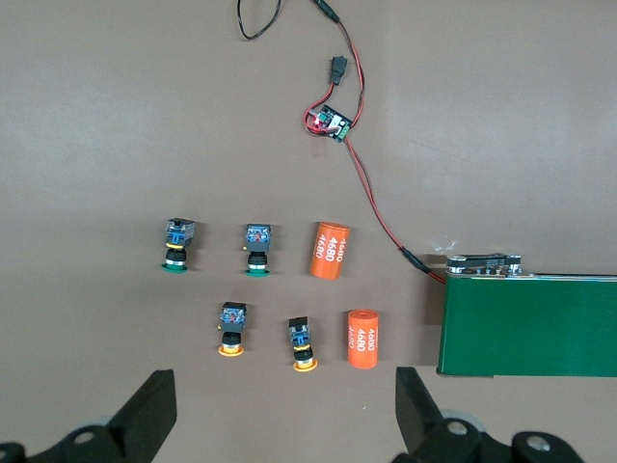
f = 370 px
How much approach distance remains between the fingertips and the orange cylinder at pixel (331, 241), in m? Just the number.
0.381
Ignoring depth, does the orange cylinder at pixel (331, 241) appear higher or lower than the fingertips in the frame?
higher
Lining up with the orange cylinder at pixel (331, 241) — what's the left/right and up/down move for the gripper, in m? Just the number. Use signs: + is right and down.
[0.038, -0.020]
